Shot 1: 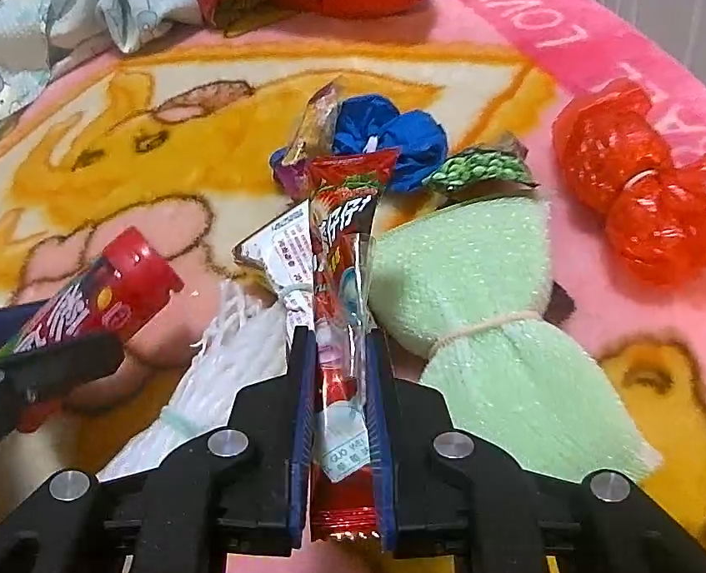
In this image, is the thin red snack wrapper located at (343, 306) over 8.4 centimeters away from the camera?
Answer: Yes.
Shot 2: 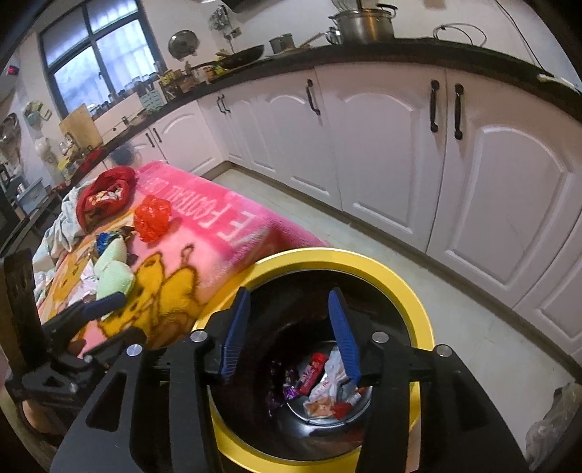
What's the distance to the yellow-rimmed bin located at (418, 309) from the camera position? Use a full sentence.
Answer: The photo places the yellow-rimmed bin located at (418, 309) at a depth of 18.8 centimeters.
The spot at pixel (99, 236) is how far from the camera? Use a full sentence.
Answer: The estimated depth of the spot at pixel (99, 236) from the camera is 34.0 centimeters.
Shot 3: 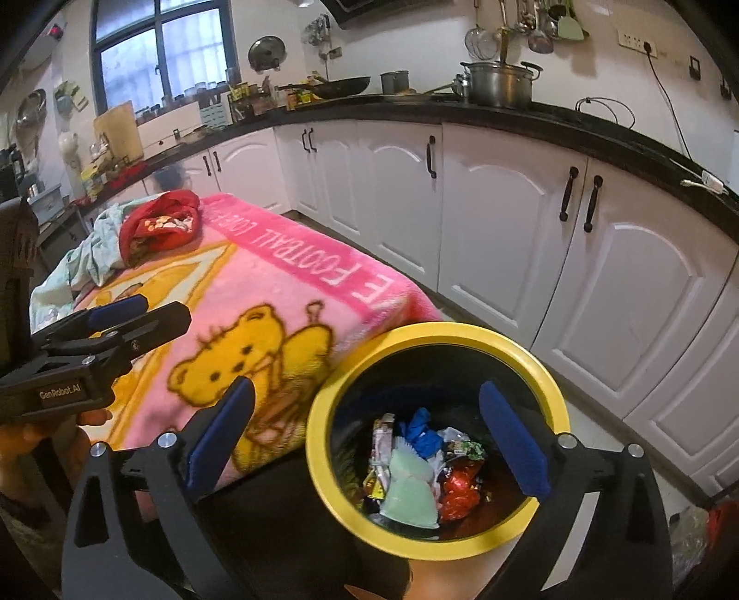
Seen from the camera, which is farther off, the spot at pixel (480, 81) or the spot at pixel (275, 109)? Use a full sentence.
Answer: As for the spot at pixel (480, 81) and the spot at pixel (275, 109), the farther away is the spot at pixel (275, 109).
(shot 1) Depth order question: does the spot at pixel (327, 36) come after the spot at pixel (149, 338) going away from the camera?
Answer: Yes.
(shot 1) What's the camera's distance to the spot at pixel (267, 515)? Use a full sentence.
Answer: The camera sees the spot at pixel (267, 515) at a depth of 7.0 centimeters.
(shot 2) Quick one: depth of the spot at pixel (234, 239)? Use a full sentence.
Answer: The camera sees the spot at pixel (234, 239) at a depth of 27.3 centimeters.
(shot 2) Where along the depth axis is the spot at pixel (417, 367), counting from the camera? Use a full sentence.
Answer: Looking through the camera, the spot at pixel (417, 367) is about 6.1 centimeters away.
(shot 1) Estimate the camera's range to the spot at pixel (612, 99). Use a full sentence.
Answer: In camera coordinates, the spot at pixel (612, 99) has a depth of 22.1 centimeters.
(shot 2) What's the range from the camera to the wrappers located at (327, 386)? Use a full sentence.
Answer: The wrappers located at (327, 386) sit 33.4 centimeters from the camera.
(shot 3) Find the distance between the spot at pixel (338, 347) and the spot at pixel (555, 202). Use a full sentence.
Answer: From the spot at pixel (338, 347) to the spot at pixel (555, 202) it is 54.9 centimeters.
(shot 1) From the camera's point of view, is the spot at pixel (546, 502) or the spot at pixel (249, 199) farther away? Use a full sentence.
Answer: Checking the spot at pixel (249, 199) against the spot at pixel (546, 502), the farther from the camera turns out to be the spot at pixel (249, 199).
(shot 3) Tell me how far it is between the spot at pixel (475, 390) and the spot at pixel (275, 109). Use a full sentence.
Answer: A string stretched from the spot at pixel (475, 390) to the spot at pixel (275, 109) would measure 192.9 centimeters.
